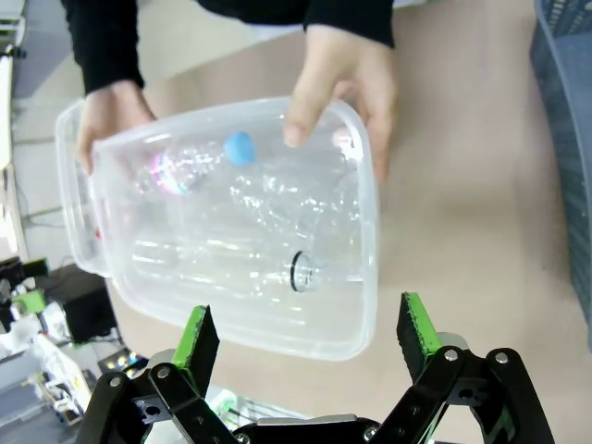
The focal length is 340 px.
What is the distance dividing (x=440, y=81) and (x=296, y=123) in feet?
0.663

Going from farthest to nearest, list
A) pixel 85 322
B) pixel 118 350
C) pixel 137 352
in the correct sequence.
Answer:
pixel 118 350 → pixel 85 322 → pixel 137 352

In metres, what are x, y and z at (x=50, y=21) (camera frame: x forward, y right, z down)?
(1.701, -1.887, -1.599)

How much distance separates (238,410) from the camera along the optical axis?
81.0cm

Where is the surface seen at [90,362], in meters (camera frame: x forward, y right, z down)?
(2.093, -1.573, 1.009)

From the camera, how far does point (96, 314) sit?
1.572 meters

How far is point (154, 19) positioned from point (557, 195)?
194.8 cm

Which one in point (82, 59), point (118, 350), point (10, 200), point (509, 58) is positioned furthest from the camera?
point (118, 350)

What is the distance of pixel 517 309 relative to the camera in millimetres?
329

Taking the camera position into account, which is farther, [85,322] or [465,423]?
[85,322]

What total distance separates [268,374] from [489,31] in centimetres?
59.7

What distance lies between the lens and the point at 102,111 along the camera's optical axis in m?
0.346

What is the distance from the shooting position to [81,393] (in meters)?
1.410

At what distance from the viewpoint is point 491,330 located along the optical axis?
350mm

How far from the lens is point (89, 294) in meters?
1.531

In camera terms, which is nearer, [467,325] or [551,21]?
[551,21]

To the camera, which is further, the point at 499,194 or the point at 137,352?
the point at 137,352

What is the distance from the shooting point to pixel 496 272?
33.6cm

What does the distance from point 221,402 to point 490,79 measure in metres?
0.893

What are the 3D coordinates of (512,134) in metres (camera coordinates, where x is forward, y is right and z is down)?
(0.295, 0.230, -0.101)

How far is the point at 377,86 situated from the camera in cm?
24.6

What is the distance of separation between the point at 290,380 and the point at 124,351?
7.534ft

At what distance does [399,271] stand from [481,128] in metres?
0.194
